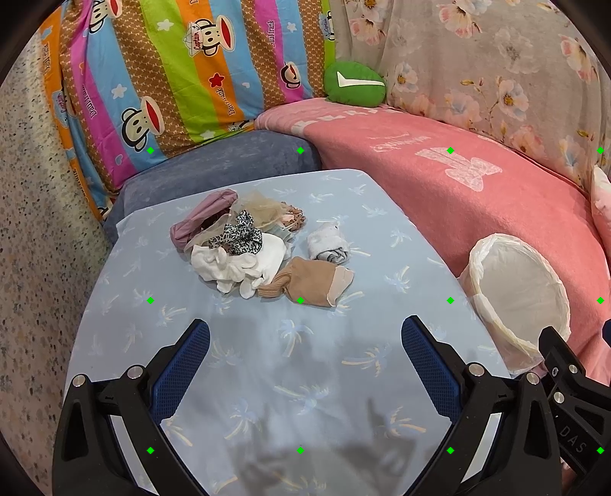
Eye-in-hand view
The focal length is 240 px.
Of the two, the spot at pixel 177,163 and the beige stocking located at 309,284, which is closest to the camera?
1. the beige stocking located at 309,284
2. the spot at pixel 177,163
1
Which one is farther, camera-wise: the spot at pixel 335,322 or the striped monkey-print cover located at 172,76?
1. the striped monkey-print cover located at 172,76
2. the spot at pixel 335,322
1
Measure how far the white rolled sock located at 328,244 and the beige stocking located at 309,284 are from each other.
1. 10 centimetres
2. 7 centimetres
2
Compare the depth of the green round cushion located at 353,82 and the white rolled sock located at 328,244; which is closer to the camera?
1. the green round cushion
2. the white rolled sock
2
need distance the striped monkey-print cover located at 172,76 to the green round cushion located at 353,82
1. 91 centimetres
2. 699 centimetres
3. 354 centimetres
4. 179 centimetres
1
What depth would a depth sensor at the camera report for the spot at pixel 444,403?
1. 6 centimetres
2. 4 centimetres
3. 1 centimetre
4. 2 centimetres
1
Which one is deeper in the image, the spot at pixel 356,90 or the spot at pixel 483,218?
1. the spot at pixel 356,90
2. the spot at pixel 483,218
1
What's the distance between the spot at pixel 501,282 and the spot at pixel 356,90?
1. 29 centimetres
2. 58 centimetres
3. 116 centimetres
3
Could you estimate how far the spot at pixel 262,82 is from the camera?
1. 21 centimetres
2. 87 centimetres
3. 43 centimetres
2
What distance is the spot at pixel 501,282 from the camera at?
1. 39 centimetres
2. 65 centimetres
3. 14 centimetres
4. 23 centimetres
1
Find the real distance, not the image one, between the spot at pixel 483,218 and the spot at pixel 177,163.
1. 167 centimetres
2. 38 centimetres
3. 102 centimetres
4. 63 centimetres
3
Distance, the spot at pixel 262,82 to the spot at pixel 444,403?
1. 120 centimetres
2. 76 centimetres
1
